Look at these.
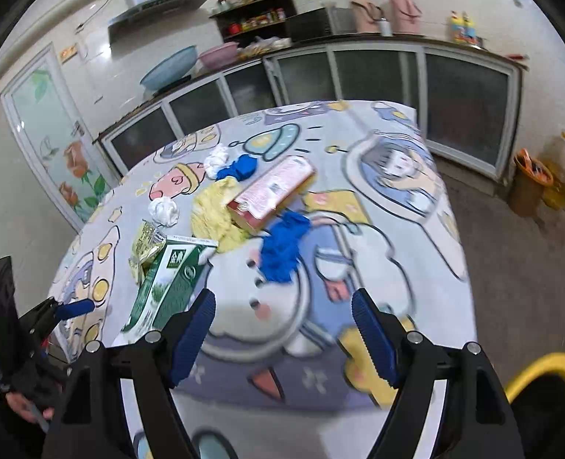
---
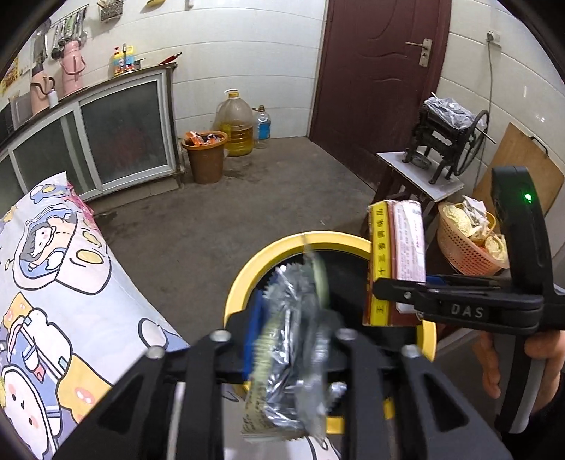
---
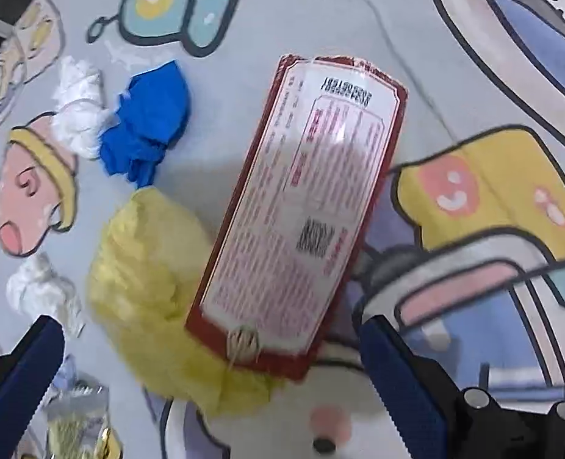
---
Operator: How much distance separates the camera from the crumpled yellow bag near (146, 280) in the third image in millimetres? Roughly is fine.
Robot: 165mm
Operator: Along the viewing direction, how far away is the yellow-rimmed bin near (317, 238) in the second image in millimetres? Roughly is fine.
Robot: 317mm
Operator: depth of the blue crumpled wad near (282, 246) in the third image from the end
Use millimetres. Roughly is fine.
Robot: 224mm
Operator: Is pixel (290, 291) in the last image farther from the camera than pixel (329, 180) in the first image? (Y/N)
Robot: N
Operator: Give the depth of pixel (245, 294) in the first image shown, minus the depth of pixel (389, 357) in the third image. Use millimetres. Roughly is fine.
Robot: 128mm
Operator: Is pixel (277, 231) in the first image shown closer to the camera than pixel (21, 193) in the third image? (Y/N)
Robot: Y
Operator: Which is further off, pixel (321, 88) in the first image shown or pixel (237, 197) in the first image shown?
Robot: pixel (321, 88) in the first image shown
